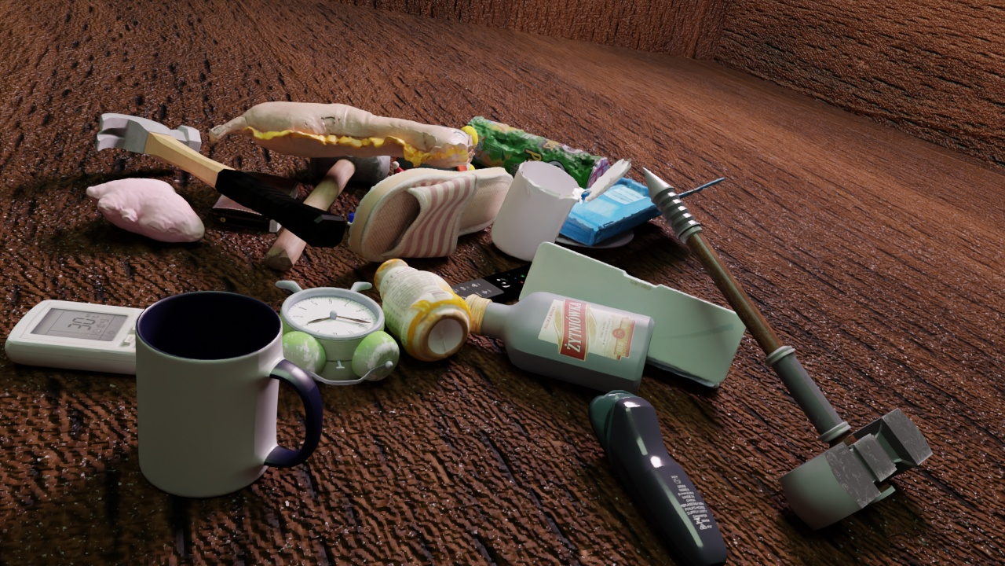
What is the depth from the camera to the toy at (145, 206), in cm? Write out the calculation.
Edges: (86, 191), (204, 229)
True size across the view ≈ 12.0 cm
Apparent size = √((204 - 86)² + (229 - 191)²) = 124 px
Focal length ≈ 720 px
Distance from the camera = focal length × true size / apparent size = 720 × 12.0 / 124 = 69.7 cm
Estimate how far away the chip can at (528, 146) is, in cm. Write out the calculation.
Edges: (468, 123), (607, 169)
True size across the view ≈ 22.0 cm
Apparent size = √((607 - 468)² + (169 - 123)²) = 146 px
Distance from the camera = focal length × true size / apparent size = 720 × 22.0 / 146 = 108.5 cm
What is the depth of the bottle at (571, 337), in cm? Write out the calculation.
Edges: (465, 302), (649, 346)
True size across the view ≈ 16.2 cm
Apparent size = √((649 - 465)² + (346 - 302)²) = 189 px
Distance from the camera = focal length × true size / apparent size = 720 × 16.2 / 189 = 61.7 cm
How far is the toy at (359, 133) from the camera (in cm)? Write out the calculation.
Edges: (214, 126), (475, 147)
True size across the view ≈ 29.5 cm
Apparent size = √((475 - 214)² + (147 - 126)²) = 262 px
Distance from the camera = focal length × true size / apparent size = 720 × 29.5 / 262 = 81.1 cm
